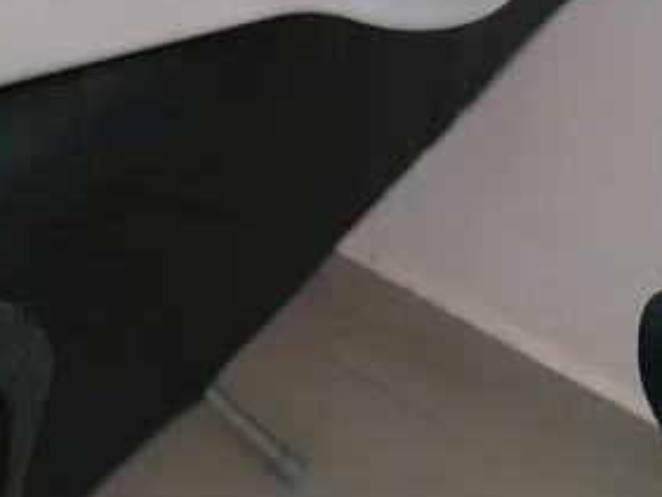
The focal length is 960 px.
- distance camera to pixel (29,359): 91 mm
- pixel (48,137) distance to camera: 210 mm
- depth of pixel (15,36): 206 mm
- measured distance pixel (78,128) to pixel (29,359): 131 mm
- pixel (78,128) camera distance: 213 mm
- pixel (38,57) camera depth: 211 mm
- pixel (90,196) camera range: 218 mm
